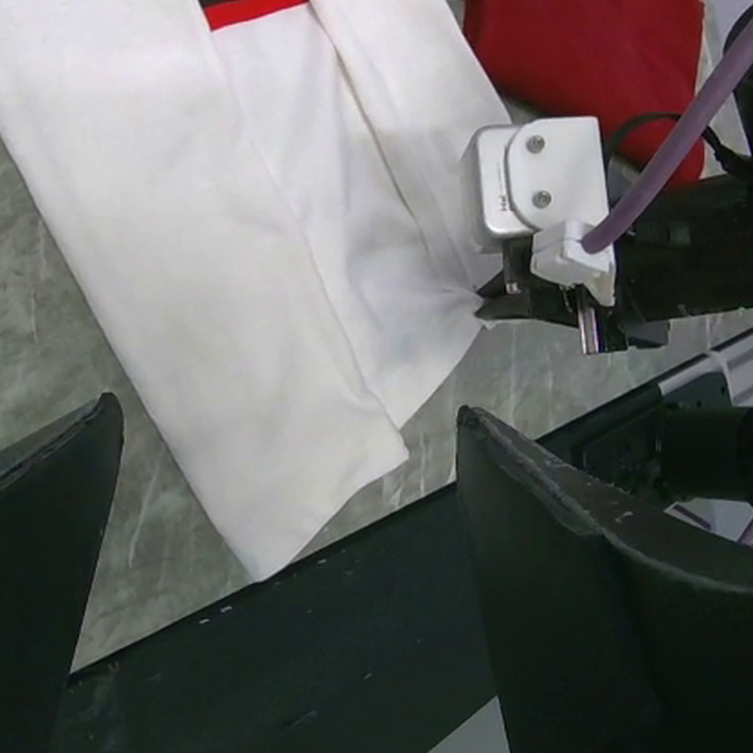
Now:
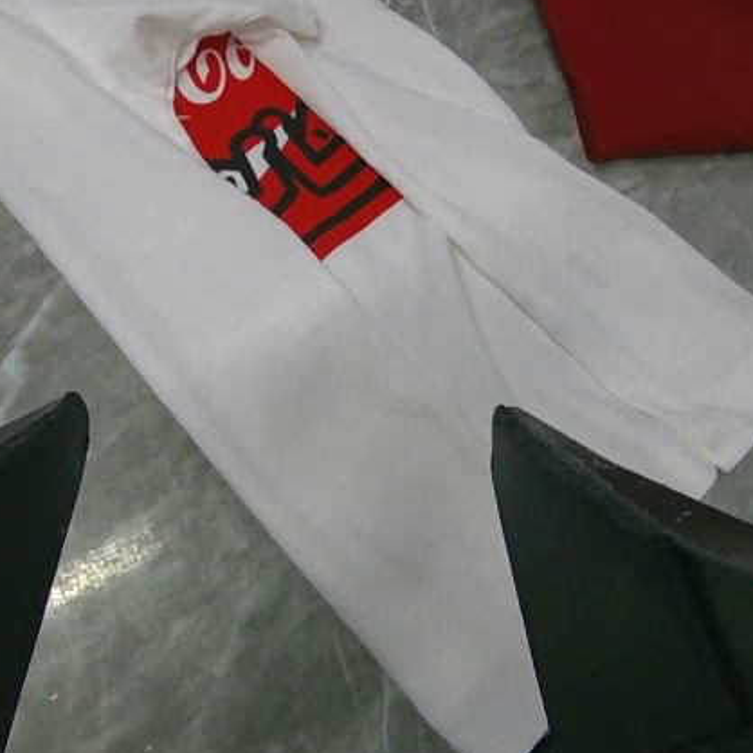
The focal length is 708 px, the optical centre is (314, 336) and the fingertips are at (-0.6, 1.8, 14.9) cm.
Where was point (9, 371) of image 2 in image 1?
out of view
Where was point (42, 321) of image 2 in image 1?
out of view
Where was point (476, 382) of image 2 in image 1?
[327, 217]
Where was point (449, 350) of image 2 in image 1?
[309, 177]
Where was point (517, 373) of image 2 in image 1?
[364, 222]
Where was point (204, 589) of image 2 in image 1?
out of view
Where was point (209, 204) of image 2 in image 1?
out of view
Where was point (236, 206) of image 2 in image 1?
out of view
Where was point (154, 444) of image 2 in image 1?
out of view
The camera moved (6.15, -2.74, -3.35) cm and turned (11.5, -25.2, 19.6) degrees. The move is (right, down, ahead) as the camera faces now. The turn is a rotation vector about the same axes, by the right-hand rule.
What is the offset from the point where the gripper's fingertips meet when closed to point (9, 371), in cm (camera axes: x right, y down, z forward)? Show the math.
Same point in image 1: out of view, so can't triangulate
Depth by eye ≈ 34.2 cm
Right of the camera = (x - centre x) · depth / focal length = (9 - 314) · 34.2 / 708 = -14.7 cm
Down from the camera = (y - centre y) · depth / focal length = (371 - 336) · 34.2 / 708 = 1.7 cm
From the fingertips = (right, down, depth) - fingertips = (-14.7, 1.7, 34.2) - (-0.6, 1.8, 14.9) = (-14.1, -0.1, 19.3) cm
Would the fingertips close on that exact spot? no
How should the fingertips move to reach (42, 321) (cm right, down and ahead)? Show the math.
Same point in image 1: out of view, so can't triangulate
Depth by eye ≈ 35.3 cm
Right of the camera = (x - centre x) · depth / focal length = (42 - 314) · 35.3 / 708 = -13.6 cm
Down from the camera = (y - centre y) · depth / focal length = (321 - 336) · 35.3 / 708 = -0.7 cm
From the fingertips = (right, down, depth) - fingertips = (-13.6, -0.7, 35.3) - (-0.6, 1.8, 14.9) = (-13.0, -2.5, 20.4) cm
Would the fingertips close on that exact spot? no
